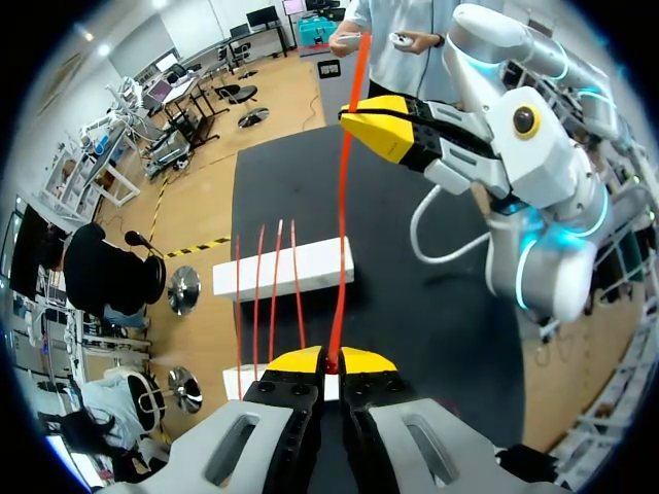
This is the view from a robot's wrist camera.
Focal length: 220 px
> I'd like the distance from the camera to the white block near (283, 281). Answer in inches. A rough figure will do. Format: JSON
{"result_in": 15}
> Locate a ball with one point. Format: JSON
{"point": null}
